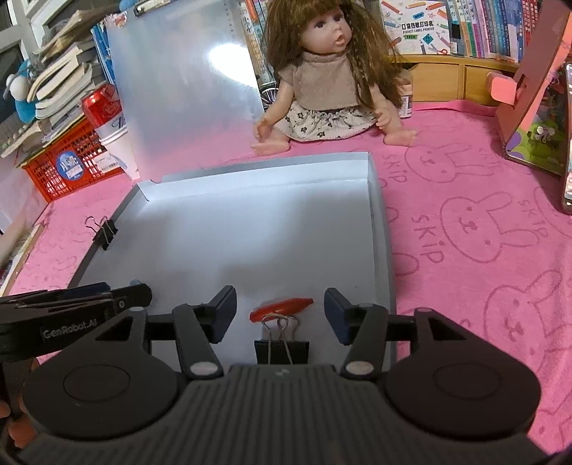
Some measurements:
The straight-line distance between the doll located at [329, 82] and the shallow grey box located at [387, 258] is 25 cm.
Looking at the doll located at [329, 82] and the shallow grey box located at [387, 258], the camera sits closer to the shallow grey box.
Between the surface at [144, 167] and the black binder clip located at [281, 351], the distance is 37 cm.
